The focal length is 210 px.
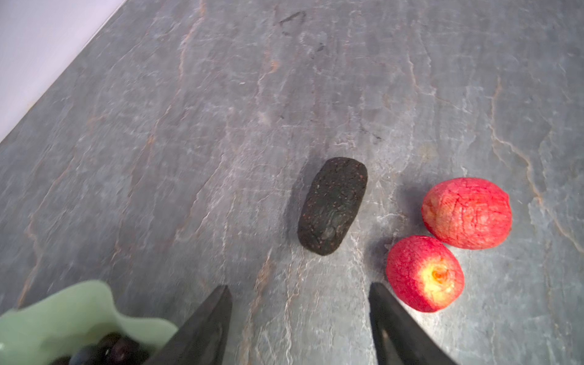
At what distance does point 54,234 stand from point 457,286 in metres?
0.399

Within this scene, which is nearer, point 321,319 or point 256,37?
point 321,319

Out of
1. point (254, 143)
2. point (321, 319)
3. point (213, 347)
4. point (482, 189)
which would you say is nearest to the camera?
point (213, 347)

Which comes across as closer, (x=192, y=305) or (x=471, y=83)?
(x=192, y=305)

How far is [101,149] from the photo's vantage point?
0.876 feet

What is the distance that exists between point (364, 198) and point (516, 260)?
0.456ft

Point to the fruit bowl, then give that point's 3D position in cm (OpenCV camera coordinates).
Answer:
[73, 308], at (-16.7, 9.0, 16.1)

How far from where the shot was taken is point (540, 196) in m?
0.195

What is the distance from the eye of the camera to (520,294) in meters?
0.176

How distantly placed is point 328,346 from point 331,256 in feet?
0.228

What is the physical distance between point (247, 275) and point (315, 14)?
33.1 cm

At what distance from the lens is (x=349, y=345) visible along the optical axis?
0.180 meters

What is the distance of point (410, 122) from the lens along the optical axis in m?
0.231

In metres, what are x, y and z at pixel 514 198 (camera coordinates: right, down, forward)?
(0.215, 0.015, 0.197)

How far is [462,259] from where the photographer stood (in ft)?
0.617

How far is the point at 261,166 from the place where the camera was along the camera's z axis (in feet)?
0.773

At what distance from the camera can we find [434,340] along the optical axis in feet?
0.570

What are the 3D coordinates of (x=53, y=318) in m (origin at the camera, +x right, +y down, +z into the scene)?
(-0.181, 0.096, 0.161)
